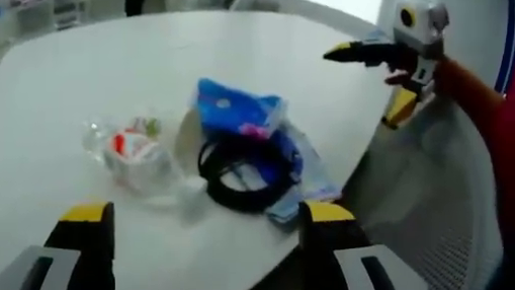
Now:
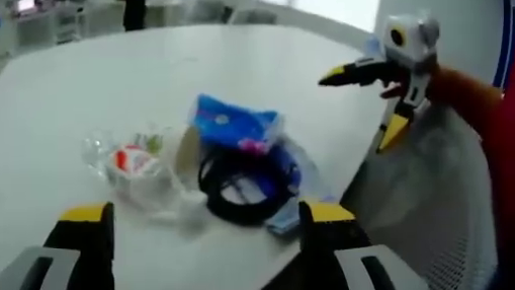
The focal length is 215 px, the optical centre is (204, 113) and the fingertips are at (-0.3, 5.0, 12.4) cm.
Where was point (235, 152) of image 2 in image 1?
[236, 137]
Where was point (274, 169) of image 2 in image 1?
[276, 156]
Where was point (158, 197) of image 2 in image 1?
[157, 183]
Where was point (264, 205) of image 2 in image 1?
[265, 192]
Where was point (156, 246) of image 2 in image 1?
[154, 234]
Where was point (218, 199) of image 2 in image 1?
[218, 185]
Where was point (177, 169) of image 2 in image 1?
[177, 153]
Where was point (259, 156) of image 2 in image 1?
[261, 141]
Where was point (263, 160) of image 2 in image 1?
[265, 146]
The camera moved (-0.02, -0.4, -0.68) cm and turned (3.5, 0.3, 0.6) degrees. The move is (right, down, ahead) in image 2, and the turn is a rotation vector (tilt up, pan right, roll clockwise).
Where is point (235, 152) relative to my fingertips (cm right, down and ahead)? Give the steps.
In image 1: (236, 137)
Lens distortion: small
Without the rotation = (236, 137) rotated by (-3.5, -0.3, -0.6) degrees = (235, 150)
Disparity in y = 150 − 152 = -2 px, too small to triangulate
Estimated depth ≈ 29.6 cm
Right of the camera = (x − centre x) × depth ÷ focal length = (235 − 204) × 29.6 ÷ 215 = 4.3 cm
Down from the camera = (y − centre y) × depth ÷ focal length = (152 − 113) × 29.6 ÷ 215 = 5.4 cm
Offset = (right, down, depth) − fingertips = (4.3, 5.4, 29.6) − (-0.3, 5.0, 12.4) = (4.6, 0.4, 17.2) cm
Is that point where the fingertips would close? no
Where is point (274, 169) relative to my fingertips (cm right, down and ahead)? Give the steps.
In image 1: (276, 156)
Lens distortion: small
Without the rotation = (276, 156) rotated by (-3.5, -0.3, -0.6) degrees = (276, 169)
Disparity in x = 276 − 274 = 2 px, too small to triangulate
Estimated depth ≈ 26.7 cm
Right of the camera ≈ 9.2 cm
Down from the camera ≈ 7.4 cm
Offset = (right, down, depth) − fingertips = (9.2, 7.4, 26.7) − (-0.3, 5.0, 12.4) = (9.5, 2.4, 14.3) cm
Is that point where the fingertips would close? no
